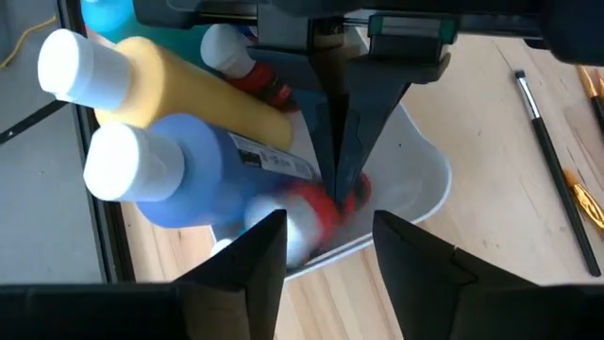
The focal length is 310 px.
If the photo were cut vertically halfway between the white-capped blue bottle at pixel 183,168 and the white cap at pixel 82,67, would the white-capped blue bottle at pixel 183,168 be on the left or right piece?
right

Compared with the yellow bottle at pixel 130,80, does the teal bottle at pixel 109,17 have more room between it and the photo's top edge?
no

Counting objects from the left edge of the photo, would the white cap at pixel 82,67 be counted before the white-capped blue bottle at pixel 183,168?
yes

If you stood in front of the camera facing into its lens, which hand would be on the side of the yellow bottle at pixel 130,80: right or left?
right

